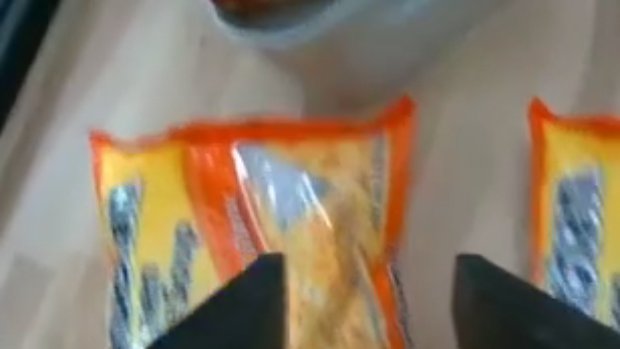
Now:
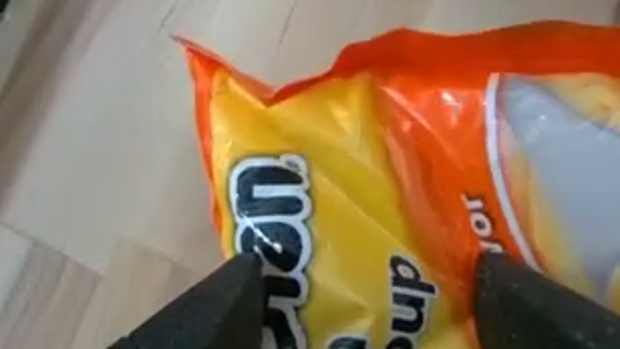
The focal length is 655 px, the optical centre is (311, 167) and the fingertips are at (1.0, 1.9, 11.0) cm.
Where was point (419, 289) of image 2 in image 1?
[190, 239]
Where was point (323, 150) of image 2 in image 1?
[148, 182]
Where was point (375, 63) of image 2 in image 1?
[185, 137]
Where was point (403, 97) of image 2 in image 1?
[196, 151]
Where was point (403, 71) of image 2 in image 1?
[197, 140]
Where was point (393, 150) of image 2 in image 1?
[189, 177]
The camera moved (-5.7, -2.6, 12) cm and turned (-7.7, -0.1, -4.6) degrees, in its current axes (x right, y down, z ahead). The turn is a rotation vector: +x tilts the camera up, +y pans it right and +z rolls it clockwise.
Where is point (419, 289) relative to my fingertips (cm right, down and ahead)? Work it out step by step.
Match in image 1: (190, 239)
Lens distortion: small
With the camera's turn undone = (190, 239) rotated by (7.7, 0.1, 4.6) degrees = (190, 141)
Shift in x = 190 - 419 = -229 px
Pixels from centre = 190 - 311 = -121 px
Depth = (focal length * move right - pixels from centre * move ahead) / shift = (655 * (-5.7) - (-121) * 12) / (-229) = (-3733.5 - (-1452)) / (-229) = -2281.5 / (-229) = 10.0 cm
Right of the camera = (x - centre x) * depth / focal length = (419 - 311) * 10.0 / 655 = 1.6 cm
Down from the camera = (y - centre y) * depth / focal length = (289 - 167) * 10.0 / 655 = 1.9 cm
Offset = (right, down, depth) - fingertips = (1.6, 1.9, 10.0) - (1.0, 1.9, 11.0) = (0.6, 0.0, -1.0) cm
Is that point where the fingertips would close? yes
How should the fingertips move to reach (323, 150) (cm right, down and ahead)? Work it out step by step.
Match in image 1: (148, 182)
Lens distortion: small
With the camera's turn undone = (148, 182) rotated by (7.7, 0.1, 4.6) degrees = (151, 81)
Shift in x = 151 - 323 = -172 px
Pixels from centre = 151 - 311 = -160 px
Depth = (focal length * move right - pixels from centre * move ahead) / shift = (655 * (-5.7) - (-160) * 12) / (-172) = (-3733.5 - (-1920)) / (-172) = -1813.5 / (-172) = 10.5 cm
Right of the camera = (x - centre x) * depth / focal length = (323 - 311) * 10.5 / 655 = 0.2 cm
Down from the camera = (y - centre y) * depth / focal length = (150 - 167) * 10.5 / 655 = -0.3 cm
Offset = (right, down, depth) - fingertips = (0.2, -0.3, 10.5) - (1.0, 1.9, 11.0) = (-0.8, -2.2, -0.5) cm
Is that point where the fingertips would close? no
